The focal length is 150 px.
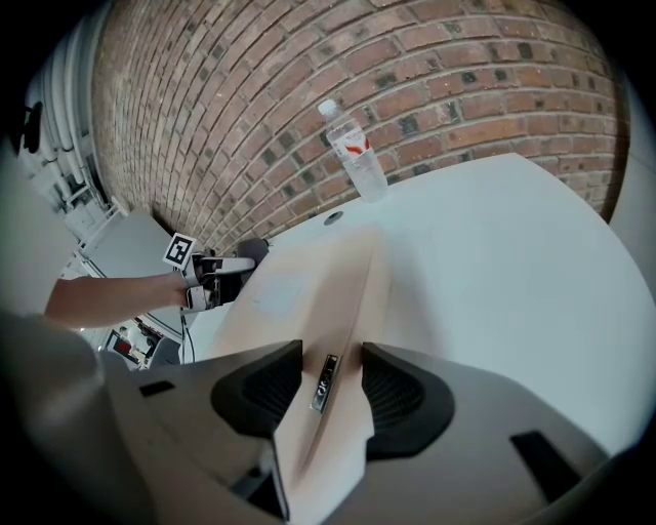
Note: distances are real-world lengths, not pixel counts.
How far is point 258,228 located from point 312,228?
323mm

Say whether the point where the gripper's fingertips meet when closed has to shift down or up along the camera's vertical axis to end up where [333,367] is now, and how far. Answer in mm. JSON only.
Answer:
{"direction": "down", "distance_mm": 21}

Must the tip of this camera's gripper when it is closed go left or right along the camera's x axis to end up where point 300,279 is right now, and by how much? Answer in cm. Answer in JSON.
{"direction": "left", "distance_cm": 2.4}

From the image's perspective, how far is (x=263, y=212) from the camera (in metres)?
0.554

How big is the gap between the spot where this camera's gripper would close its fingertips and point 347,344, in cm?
2.0

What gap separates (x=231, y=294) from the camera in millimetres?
306

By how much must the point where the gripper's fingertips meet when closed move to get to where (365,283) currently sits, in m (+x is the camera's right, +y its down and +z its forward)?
(0.035, -0.038, 0.018)

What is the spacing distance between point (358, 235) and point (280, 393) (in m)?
0.146

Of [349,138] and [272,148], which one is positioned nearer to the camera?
[349,138]

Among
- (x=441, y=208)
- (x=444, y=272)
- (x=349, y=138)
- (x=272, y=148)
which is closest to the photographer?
(x=444, y=272)

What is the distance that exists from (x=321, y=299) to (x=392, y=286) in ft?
0.313

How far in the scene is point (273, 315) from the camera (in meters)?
0.149

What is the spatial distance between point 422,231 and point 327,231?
8.60 inches

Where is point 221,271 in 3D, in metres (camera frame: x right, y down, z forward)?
(-0.206, 0.010, 0.258)

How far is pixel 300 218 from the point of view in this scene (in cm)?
53.7

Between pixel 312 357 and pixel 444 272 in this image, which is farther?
pixel 444 272

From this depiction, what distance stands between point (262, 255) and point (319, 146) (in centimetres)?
30.7

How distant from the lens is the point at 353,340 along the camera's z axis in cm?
10.8

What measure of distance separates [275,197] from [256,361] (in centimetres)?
52.7

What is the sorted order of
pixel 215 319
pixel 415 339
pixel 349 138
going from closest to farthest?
pixel 415 339, pixel 349 138, pixel 215 319

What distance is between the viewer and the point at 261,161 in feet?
1.300

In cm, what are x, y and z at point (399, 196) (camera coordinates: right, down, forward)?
(14.4, -14.7, 29.7)

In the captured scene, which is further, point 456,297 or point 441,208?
point 441,208

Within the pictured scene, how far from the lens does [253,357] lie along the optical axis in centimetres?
7.8

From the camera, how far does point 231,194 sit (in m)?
0.514

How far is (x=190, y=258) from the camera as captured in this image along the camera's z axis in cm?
22.9

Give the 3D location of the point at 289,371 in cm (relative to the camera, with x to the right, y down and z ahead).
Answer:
(-2.9, 7.3, 9.3)
